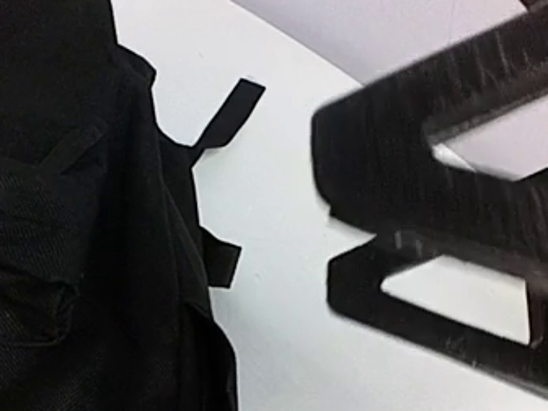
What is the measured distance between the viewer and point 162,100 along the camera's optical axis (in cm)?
45.0

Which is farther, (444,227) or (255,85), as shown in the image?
(255,85)

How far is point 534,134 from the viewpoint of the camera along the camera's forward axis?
51.7 cm

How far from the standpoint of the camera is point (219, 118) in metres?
0.455

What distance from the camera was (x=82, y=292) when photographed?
0.566ft

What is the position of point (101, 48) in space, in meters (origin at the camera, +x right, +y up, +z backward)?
(-0.076, 0.073, -0.237)

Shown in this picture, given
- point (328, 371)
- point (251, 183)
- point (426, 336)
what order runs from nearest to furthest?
point (426, 336), point (328, 371), point (251, 183)

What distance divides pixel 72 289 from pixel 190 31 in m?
0.445

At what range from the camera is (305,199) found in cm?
41.4

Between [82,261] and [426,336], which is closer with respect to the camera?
[426,336]

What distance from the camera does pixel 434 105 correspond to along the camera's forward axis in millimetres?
81

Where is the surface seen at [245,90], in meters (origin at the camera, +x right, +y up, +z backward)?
(-0.025, 0.105, -0.501)

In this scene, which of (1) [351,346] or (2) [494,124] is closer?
(1) [351,346]

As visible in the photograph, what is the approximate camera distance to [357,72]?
62.2cm

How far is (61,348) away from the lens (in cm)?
15.6

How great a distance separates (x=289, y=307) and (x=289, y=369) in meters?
0.044

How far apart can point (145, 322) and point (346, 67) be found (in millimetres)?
515

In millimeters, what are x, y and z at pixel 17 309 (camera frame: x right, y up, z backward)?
(-79, -31, -155)

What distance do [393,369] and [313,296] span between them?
0.068 meters

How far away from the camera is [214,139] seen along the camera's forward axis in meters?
0.431

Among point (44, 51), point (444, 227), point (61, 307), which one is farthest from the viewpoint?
point (44, 51)

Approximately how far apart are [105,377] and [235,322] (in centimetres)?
16.6
